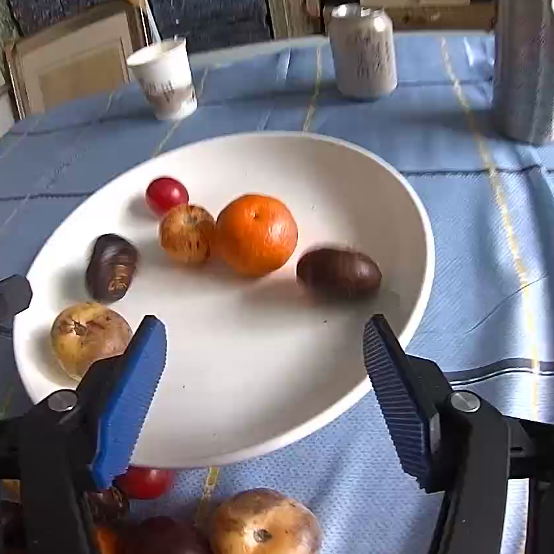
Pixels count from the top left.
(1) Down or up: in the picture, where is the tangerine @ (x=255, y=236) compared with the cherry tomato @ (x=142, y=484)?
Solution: Up
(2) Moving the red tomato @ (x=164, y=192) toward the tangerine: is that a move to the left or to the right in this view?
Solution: Right
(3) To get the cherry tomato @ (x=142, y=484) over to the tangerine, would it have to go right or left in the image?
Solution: Right
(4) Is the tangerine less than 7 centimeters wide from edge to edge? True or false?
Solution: True
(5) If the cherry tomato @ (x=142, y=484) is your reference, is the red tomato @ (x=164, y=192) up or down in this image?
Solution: Up
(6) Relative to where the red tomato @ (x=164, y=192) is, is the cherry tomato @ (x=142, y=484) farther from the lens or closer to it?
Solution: Closer
